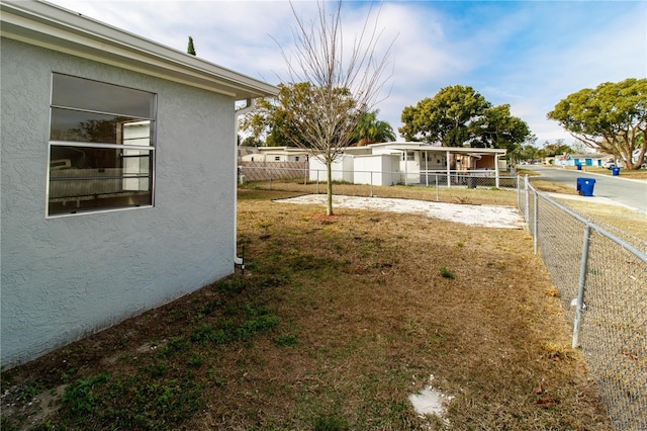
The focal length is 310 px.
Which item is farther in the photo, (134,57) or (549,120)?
(549,120)

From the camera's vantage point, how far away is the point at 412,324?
332 centimetres

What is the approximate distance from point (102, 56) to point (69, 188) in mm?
1282

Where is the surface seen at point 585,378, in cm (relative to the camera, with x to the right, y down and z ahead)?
(203, 126, 243)

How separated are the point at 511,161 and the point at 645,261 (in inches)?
1842

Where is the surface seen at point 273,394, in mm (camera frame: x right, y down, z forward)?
(-364, 1297, 2287)

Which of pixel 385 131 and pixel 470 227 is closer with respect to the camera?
pixel 470 227

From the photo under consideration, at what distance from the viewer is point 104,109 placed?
312 centimetres

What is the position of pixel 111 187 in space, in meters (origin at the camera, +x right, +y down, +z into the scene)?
(-2.20, -0.29, 3.27)

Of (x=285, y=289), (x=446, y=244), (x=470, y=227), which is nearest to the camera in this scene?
(x=285, y=289)

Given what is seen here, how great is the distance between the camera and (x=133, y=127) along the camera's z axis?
11.1ft

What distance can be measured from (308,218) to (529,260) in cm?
555

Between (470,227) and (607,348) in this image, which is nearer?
(607,348)

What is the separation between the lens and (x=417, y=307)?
12.3 feet

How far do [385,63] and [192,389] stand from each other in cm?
894

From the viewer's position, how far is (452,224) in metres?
8.55

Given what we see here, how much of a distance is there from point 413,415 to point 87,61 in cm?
400

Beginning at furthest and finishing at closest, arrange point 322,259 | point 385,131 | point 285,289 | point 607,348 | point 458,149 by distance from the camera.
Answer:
point 385,131 > point 458,149 > point 322,259 > point 285,289 > point 607,348

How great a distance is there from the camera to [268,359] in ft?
8.87

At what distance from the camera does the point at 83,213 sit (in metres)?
2.93

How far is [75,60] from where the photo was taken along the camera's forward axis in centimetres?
282

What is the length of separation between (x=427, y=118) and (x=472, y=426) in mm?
35756

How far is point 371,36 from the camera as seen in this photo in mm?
8469
